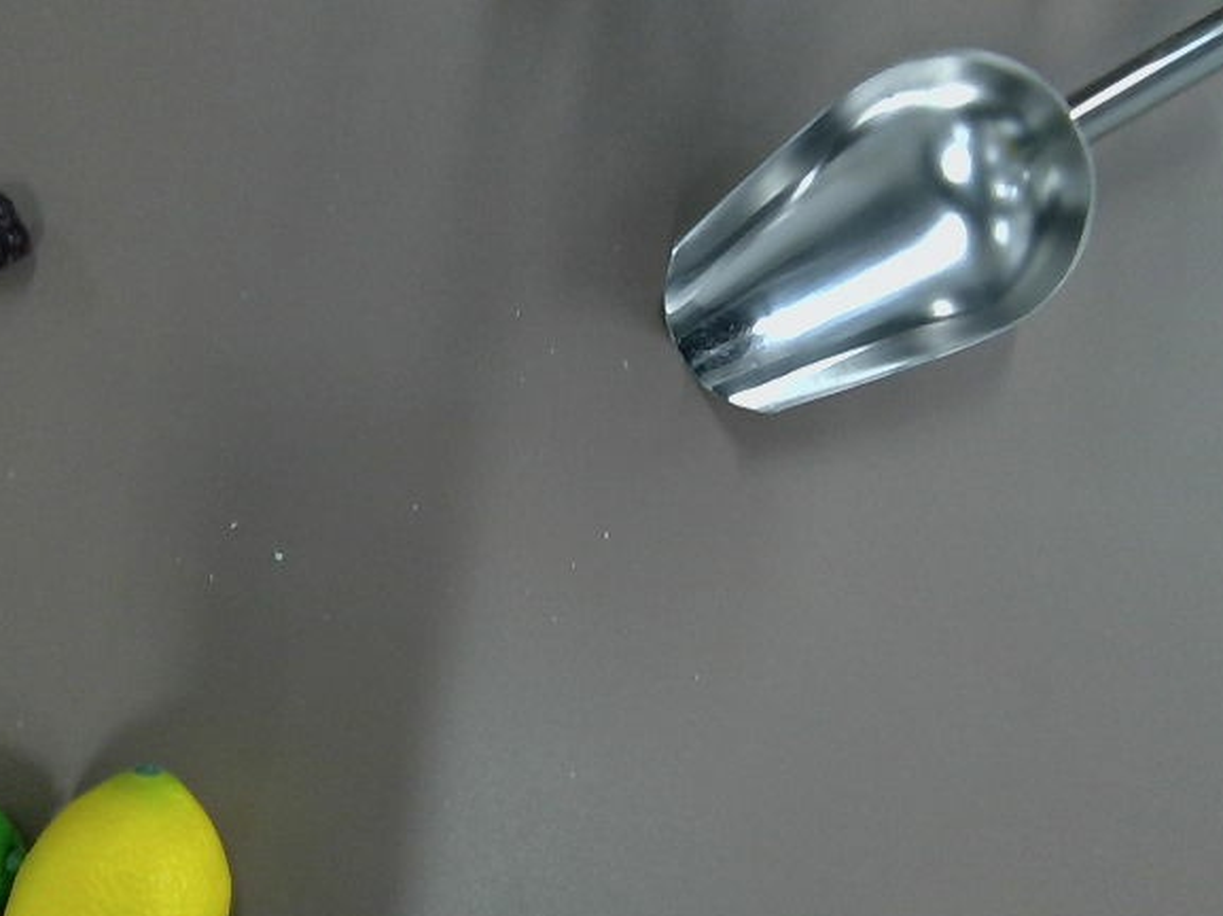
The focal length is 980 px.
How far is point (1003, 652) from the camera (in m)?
0.367
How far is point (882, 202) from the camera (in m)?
0.343
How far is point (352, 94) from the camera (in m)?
0.360
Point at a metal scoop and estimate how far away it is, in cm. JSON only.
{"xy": [923, 215], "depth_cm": 34.6}
